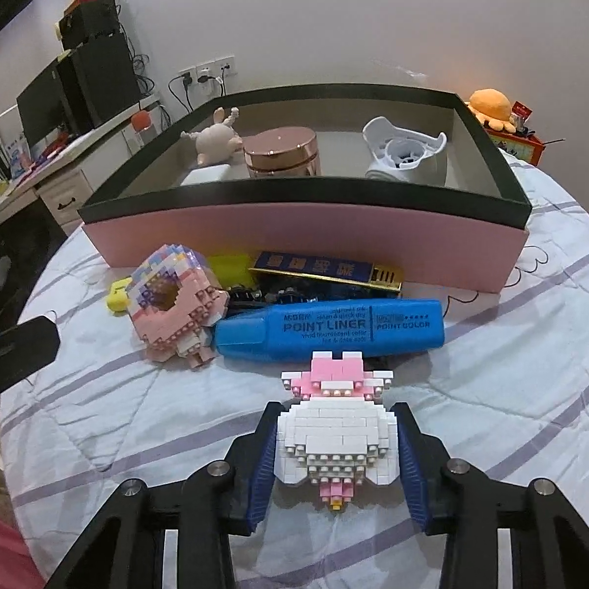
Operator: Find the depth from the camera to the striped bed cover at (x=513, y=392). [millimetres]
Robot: 123 mm
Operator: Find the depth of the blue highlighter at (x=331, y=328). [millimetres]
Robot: 126 mm
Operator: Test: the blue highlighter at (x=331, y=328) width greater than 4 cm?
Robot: No
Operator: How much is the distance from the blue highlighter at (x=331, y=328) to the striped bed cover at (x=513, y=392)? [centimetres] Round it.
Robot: 9 cm
